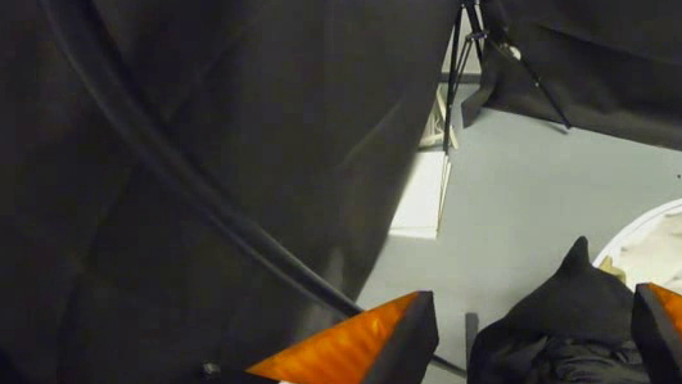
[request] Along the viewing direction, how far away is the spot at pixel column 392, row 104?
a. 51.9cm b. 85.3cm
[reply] b
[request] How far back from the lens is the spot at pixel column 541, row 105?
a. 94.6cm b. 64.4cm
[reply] a
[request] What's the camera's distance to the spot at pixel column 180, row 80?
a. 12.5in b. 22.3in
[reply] b
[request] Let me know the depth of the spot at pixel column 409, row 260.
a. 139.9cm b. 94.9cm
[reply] b
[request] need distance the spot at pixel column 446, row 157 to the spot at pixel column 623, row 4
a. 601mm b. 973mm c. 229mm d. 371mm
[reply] a
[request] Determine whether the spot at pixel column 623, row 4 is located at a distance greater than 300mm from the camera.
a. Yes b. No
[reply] a
